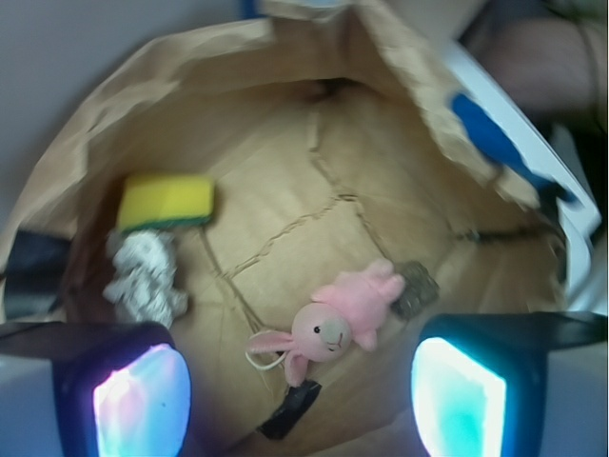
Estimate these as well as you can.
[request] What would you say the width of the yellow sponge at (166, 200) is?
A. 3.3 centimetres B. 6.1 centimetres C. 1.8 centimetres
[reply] A. 3.3 centimetres
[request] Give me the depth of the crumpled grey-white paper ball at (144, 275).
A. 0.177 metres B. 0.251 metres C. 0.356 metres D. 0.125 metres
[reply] A. 0.177 metres
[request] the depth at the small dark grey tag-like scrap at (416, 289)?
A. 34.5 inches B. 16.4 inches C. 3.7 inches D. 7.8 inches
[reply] D. 7.8 inches
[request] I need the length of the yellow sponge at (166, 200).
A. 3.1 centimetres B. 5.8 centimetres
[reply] B. 5.8 centimetres
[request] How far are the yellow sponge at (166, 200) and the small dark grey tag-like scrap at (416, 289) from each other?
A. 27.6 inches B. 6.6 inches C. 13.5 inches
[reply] B. 6.6 inches
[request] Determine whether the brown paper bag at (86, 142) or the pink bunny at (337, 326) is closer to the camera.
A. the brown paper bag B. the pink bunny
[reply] A. the brown paper bag
